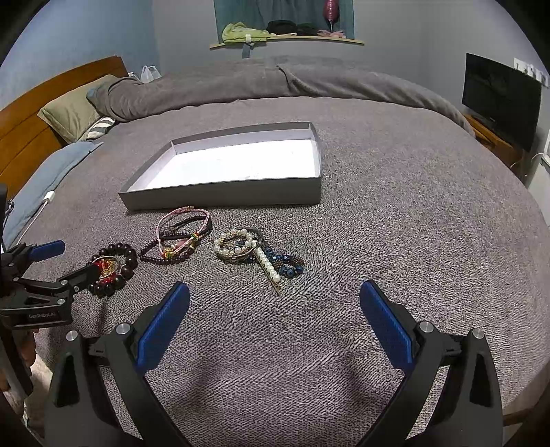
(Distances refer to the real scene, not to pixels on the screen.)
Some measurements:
<question>distance point [245, 159] and point [363, 75]</question>
<answer>64.7 cm</answer>
<question>How far is point [245, 159] from me, looking through this camera?</question>
<answer>33.6 cm</answer>
<question>depth from camera for point [363, 75]</question>
<answer>59.0 cm</answer>
<question>Find the depth of point [230, 131].</question>
<answer>36.9 cm</answer>
<question>Point [194, 319] — depth?</question>
<answer>15.2 cm</answer>
<question>Can you measure point [194, 319] to point [230, 131]?</question>
<answer>33.5 cm</answer>
<question>Distance from point [311, 155] to point [302, 211]?</question>
<answer>13.5 cm</answer>
<question>How much farther than point [302, 211] is point [311, 155] from the camera?</question>
<answer>9.0 cm</answer>
